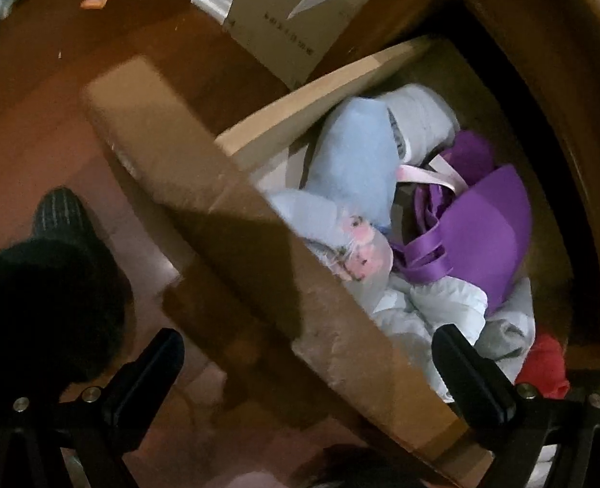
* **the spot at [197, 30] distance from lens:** 47.8 cm
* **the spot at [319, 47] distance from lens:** 41.9 cm
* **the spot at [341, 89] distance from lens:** 14.9 cm
